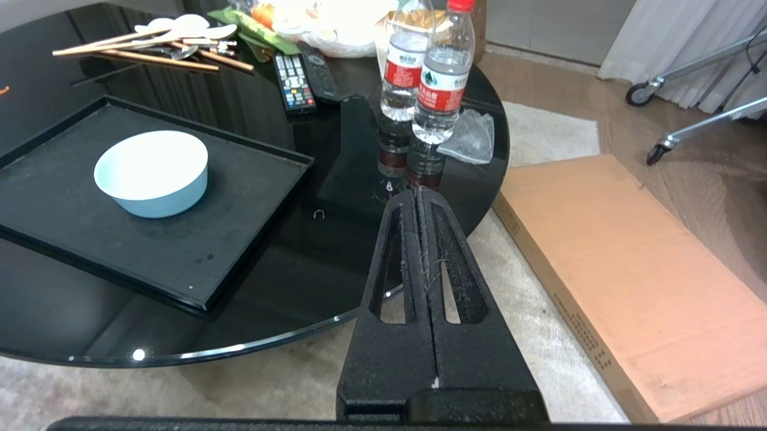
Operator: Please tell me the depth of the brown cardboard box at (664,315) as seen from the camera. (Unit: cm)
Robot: approximately 85.3 centimetres
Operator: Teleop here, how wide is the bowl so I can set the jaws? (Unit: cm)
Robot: approximately 12.5 centimetres
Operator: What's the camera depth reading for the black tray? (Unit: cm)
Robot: approximately 41.7 centimetres
